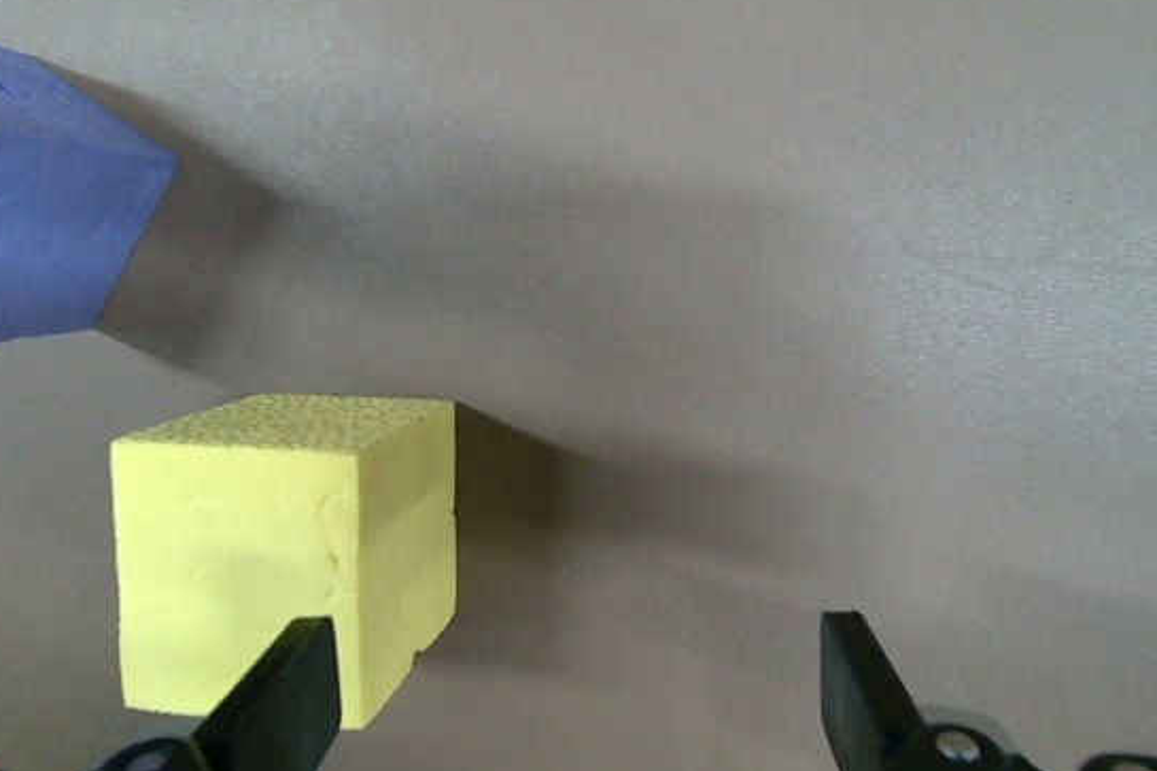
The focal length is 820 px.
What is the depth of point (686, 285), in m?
0.217
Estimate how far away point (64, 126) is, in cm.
20.3
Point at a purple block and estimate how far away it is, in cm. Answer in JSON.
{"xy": [39, 221], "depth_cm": 19.9}
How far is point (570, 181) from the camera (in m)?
0.219
